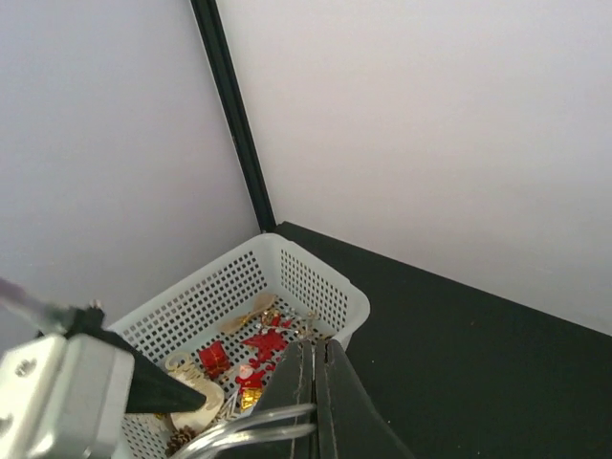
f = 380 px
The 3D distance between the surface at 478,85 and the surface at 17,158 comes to 23.3 in.
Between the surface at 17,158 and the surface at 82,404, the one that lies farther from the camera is the surface at 17,158.
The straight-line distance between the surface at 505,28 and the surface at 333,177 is 14.0 in.
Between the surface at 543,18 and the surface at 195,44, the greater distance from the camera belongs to the surface at 195,44.
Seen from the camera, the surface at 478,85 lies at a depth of 17.2 in.
